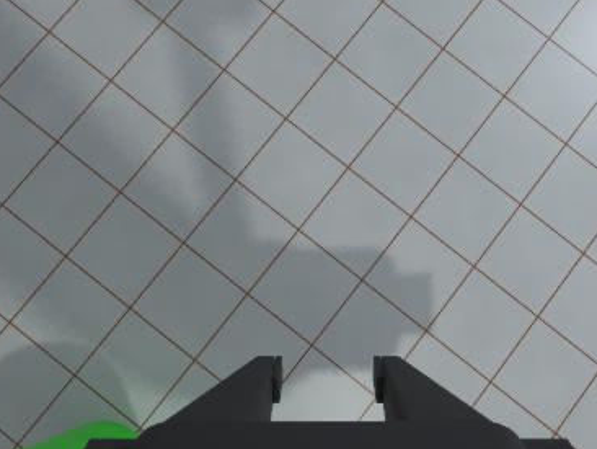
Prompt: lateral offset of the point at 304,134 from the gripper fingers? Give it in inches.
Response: 0.5 in left.

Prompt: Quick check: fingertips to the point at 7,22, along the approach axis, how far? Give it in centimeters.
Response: 11.4 cm.

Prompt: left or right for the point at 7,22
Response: Left.

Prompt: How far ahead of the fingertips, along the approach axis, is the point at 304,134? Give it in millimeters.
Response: 100 mm.

